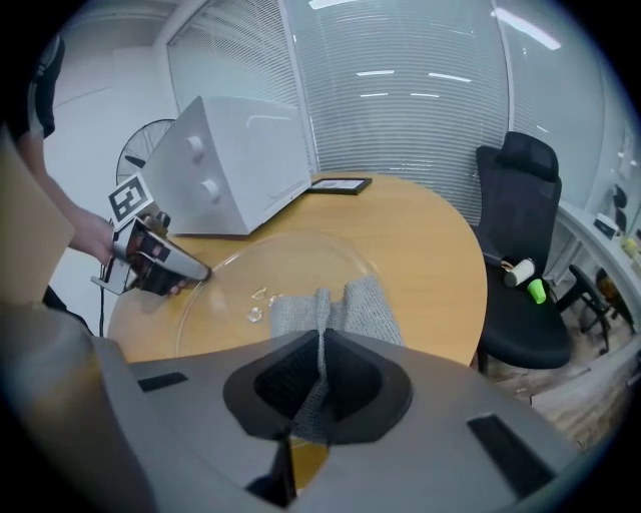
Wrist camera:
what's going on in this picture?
a gripper is holding a grey cloth over a round wooden table with a white box on it, while a person on the left holds another device and a black office chair sits on the right.
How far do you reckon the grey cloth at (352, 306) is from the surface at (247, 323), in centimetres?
10.9 centimetres.
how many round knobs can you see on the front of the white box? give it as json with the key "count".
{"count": 2}
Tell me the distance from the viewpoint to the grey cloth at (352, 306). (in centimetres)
11.4 centimetres.
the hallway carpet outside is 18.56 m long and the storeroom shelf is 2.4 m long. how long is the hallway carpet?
the hallway carpet is 18.56 m long.
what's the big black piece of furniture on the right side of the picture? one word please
chair
